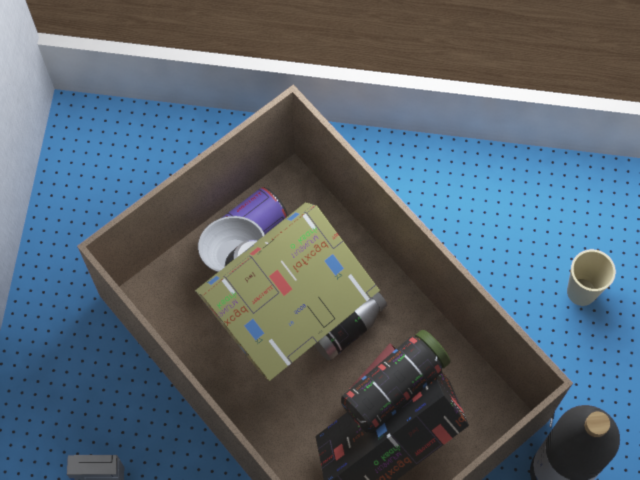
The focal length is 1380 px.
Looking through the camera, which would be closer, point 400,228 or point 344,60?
point 400,228

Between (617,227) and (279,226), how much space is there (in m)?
0.582

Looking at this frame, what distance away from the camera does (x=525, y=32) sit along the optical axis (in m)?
3.415

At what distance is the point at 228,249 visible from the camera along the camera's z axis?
2.125 m

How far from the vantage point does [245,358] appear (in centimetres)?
213.4

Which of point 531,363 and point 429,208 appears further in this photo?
point 429,208

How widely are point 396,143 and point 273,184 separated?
0.703ft

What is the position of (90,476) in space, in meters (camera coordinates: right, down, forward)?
(-0.332, 0.342, 1.999)

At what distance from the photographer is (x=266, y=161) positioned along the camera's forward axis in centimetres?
220.1

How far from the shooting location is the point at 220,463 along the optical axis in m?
2.077

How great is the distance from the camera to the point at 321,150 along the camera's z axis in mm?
2129

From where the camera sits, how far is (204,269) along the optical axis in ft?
7.173

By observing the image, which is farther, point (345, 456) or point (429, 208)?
point (429, 208)

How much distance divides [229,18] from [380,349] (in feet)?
4.951

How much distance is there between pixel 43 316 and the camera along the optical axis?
216.1 cm

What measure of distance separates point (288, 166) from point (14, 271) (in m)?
0.468

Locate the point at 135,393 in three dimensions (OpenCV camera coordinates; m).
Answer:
(-0.282, 0.235, 2.116)

